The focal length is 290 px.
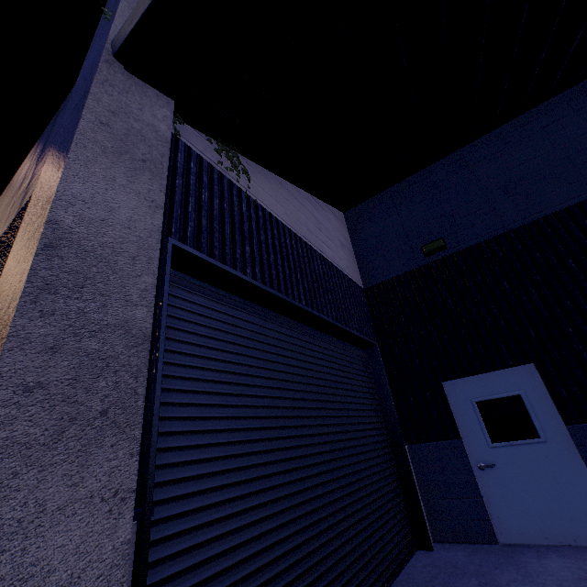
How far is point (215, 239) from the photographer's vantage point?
319 cm

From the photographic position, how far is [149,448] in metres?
1.81

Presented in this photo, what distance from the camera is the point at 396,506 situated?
4.82 metres

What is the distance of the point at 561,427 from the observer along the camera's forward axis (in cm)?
464

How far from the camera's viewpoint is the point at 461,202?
6.59 meters

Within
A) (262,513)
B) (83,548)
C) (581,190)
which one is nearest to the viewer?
(83,548)

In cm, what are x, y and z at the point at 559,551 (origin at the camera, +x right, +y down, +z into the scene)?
(369, 359, 408)

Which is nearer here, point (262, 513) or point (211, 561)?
point (211, 561)

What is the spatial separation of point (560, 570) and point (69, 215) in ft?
20.7

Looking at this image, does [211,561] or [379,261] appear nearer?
[211,561]

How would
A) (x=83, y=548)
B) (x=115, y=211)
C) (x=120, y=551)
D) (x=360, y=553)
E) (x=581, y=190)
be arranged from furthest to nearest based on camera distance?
1. (x=581, y=190)
2. (x=360, y=553)
3. (x=115, y=211)
4. (x=120, y=551)
5. (x=83, y=548)

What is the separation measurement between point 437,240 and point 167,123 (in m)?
5.70

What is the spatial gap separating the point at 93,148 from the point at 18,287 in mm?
1169

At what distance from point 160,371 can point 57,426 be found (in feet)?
2.23

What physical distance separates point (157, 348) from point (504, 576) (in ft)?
16.5

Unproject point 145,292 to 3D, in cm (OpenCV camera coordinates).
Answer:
(-103, -1, 203)

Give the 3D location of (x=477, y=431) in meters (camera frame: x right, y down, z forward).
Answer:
(3.28, 2.46, 5.23)

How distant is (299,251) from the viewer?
4.93 m

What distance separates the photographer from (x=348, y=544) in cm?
345

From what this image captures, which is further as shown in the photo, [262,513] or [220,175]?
[220,175]

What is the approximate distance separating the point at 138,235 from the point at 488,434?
20.3ft

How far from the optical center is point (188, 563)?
77.8 inches

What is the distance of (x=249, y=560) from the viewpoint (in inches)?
92.1
